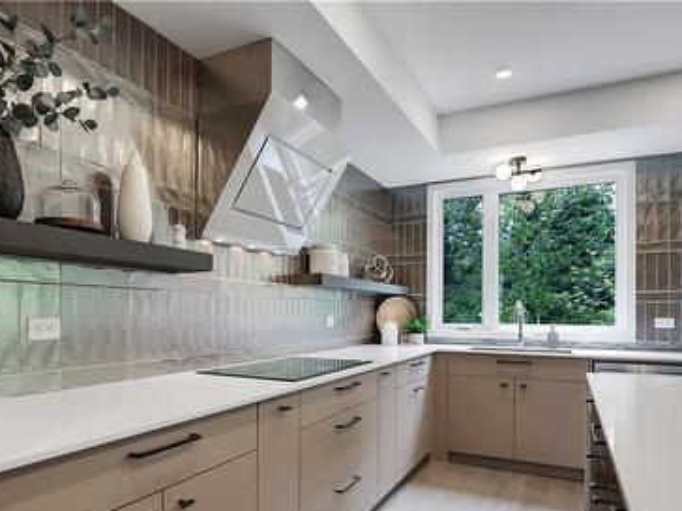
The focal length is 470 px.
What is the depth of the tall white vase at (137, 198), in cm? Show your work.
Edges: (135, 153), (134, 241)
Actual size ~ 31.2 cm
Size in pixels = sqrt((135 - 134)**2 + (241 - 153)**2) = 88 px
Depth = focal length * actual size / size in pixels = 470 * 31.2 / 88 = 166.6 cm
